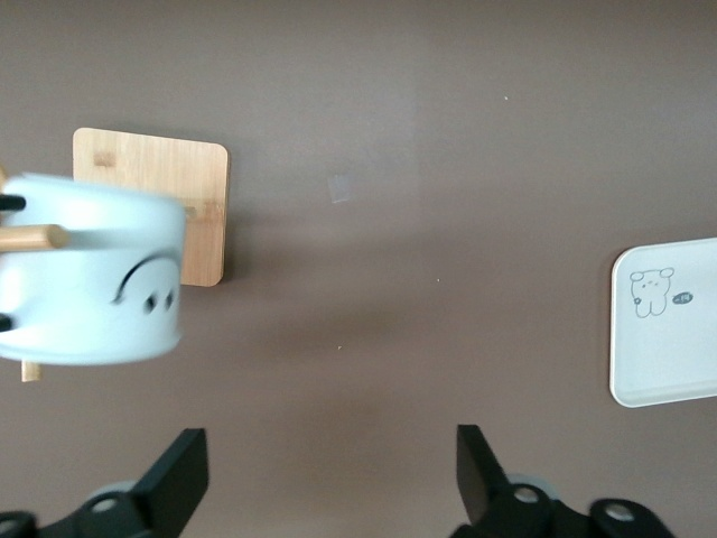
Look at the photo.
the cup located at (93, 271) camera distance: 25.2cm
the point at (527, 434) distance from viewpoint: 57.9cm
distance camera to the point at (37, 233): 18.8cm
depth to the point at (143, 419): 52.9cm
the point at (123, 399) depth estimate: 52.2cm
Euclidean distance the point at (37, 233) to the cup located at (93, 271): 6.8cm
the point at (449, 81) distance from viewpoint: 48.6cm
